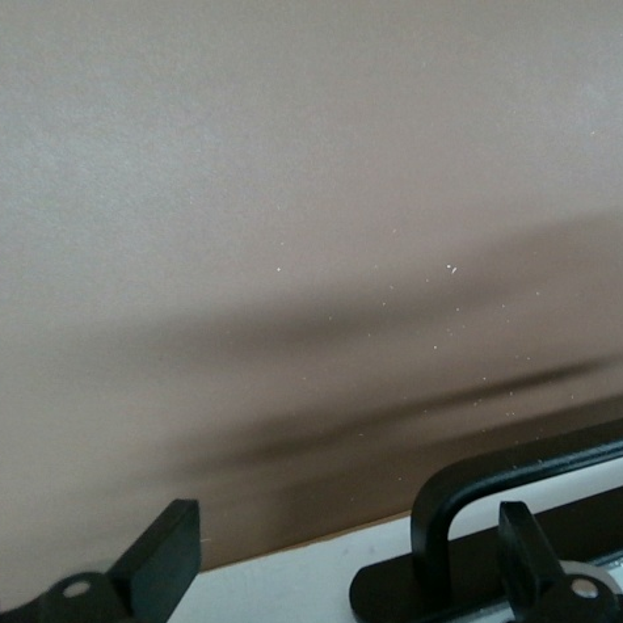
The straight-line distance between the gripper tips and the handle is 4.0 centimeters.
